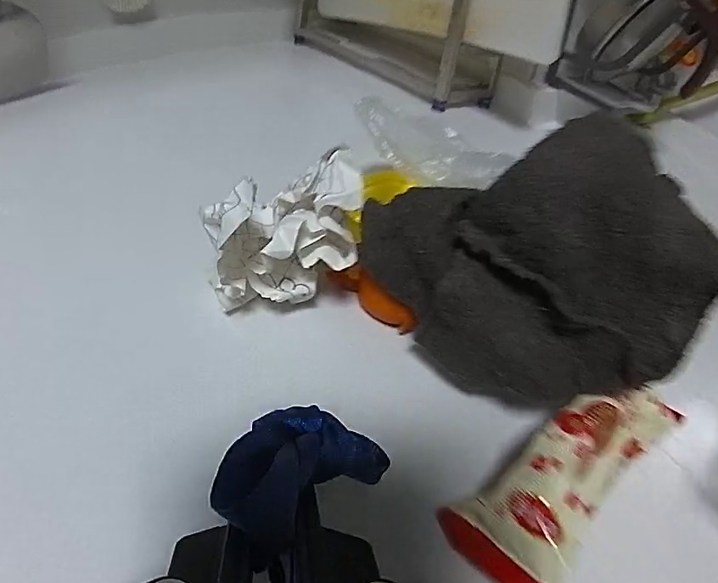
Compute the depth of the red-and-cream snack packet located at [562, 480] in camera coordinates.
about 14.1 centimeters
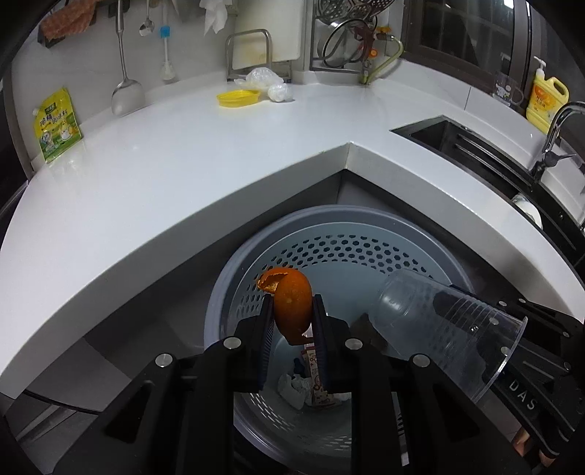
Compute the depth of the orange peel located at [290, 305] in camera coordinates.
about 11.1 centimeters
